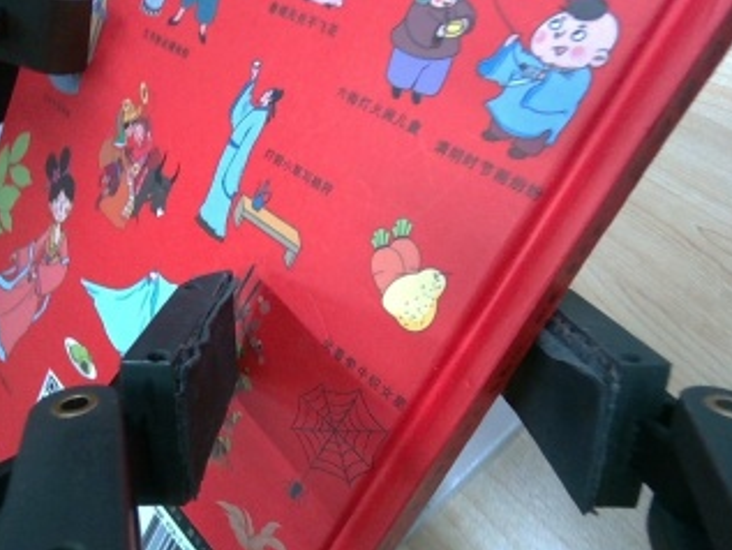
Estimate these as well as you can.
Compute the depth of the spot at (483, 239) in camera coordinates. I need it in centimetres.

7.0 centimetres

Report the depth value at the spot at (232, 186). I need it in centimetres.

9.3 centimetres

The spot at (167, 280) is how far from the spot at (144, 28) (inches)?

2.8 inches

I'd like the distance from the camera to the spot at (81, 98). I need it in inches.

5.4 inches

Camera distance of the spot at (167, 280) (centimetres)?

10.1 centimetres

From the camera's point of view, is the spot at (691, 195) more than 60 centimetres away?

no

